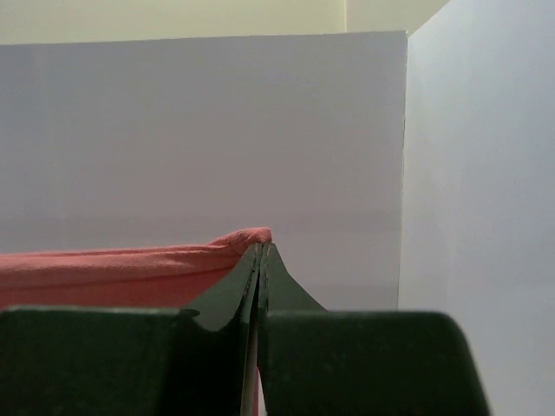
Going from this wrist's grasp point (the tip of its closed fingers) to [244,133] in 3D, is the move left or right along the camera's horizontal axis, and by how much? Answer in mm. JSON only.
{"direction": "left", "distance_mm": 71}

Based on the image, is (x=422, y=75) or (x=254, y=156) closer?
(x=422, y=75)

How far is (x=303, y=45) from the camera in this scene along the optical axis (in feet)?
2.44

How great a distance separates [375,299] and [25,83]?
970mm

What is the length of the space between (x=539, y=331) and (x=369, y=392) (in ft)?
1.59

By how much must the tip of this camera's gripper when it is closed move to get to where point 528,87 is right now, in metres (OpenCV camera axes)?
(0.302, -0.166, 0.247)

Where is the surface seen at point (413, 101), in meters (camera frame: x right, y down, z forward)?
(0.290, -0.238, 0.722)

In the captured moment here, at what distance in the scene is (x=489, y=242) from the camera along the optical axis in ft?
1.57

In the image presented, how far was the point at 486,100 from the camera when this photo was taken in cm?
47.5

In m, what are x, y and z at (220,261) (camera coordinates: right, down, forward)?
(-0.026, 0.022, 0.153)

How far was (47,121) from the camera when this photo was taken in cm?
78.0

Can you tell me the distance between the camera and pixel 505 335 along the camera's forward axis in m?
0.45

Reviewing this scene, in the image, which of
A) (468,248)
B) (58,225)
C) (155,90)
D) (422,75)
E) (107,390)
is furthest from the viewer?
(58,225)

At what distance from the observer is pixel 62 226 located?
82.5cm

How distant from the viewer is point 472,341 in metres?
0.53

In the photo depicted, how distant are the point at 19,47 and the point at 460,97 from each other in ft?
3.00

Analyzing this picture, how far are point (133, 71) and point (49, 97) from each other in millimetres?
206

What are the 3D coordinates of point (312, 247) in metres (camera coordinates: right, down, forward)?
(0.084, 0.083, 0.825)

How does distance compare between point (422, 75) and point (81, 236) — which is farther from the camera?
point (81, 236)

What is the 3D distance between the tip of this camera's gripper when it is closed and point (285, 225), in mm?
668

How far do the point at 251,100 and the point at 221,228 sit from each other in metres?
0.31

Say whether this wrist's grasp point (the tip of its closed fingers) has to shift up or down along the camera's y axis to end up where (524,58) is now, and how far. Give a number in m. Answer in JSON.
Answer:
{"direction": "up", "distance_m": 0.202}

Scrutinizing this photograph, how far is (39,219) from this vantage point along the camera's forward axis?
82.2 centimetres

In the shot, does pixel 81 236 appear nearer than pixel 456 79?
No

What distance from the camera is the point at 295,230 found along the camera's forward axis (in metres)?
0.82

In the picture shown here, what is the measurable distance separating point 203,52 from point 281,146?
0.883 feet

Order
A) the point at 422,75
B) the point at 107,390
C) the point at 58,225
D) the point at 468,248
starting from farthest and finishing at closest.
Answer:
1. the point at 58,225
2. the point at 422,75
3. the point at 468,248
4. the point at 107,390
